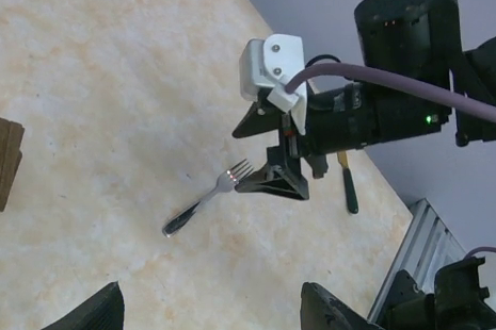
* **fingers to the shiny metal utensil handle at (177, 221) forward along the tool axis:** 252 millimetres
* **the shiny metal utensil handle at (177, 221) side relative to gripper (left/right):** left
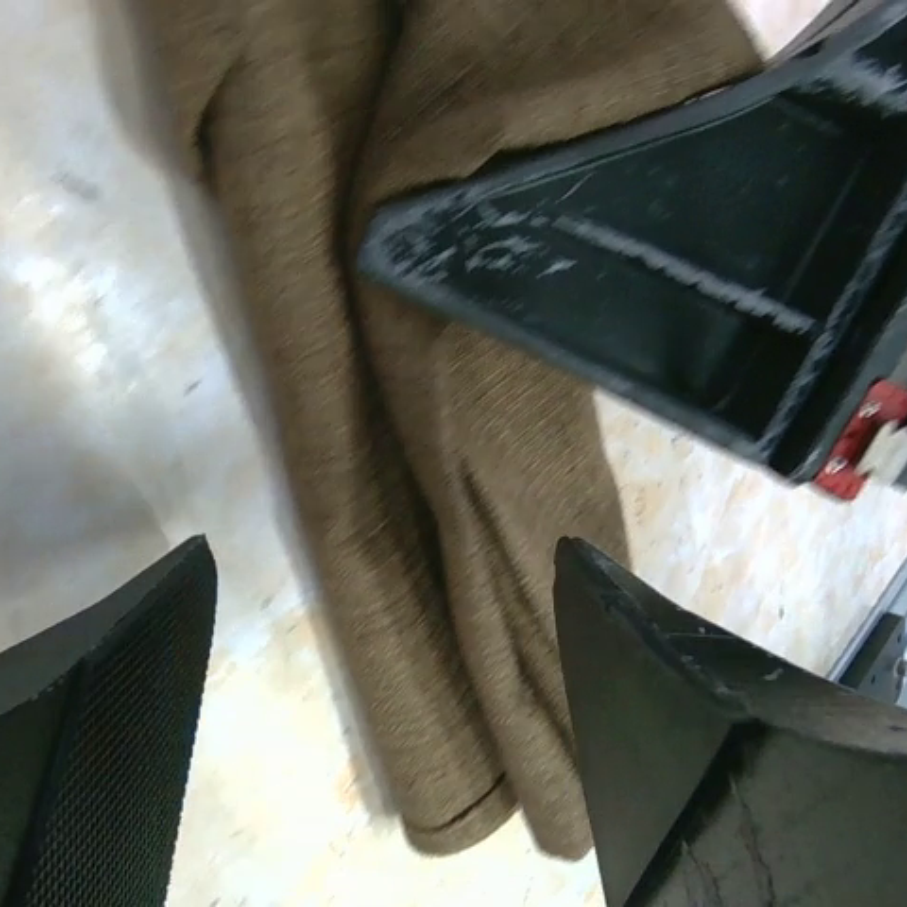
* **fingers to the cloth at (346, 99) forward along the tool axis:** 73 millimetres
